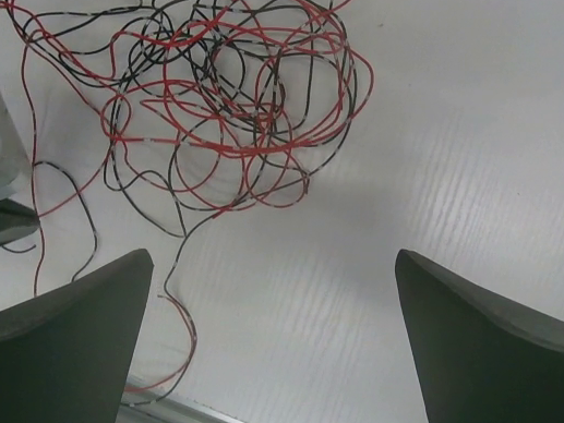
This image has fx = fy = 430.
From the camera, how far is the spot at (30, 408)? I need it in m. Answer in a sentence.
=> From the lens, the spot at (30, 408) is about 0.078 m away.
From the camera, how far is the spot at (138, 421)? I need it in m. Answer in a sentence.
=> From the lens, the spot at (138, 421) is about 0.292 m away.
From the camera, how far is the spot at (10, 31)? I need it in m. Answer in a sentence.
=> From the lens, the spot at (10, 31) is about 0.272 m away.
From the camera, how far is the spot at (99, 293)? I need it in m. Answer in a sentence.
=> From the lens, the spot at (99, 293) is about 0.108 m away.
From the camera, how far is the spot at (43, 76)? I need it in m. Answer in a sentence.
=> From the lens, the spot at (43, 76) is about 0.272 m away.
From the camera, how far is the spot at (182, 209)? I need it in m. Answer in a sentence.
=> From the lens, the spot at (182, 209) is about 0.266 m away.
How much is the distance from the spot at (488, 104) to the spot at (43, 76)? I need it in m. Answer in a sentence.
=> The estimated distance from the spot at (43, 76) to the spot at (488, 104) is 0.271 m.
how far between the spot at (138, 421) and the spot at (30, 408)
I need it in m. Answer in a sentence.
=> The distance from the spot at (138, 421) to the spot at (30, 408) is 0.246 m.
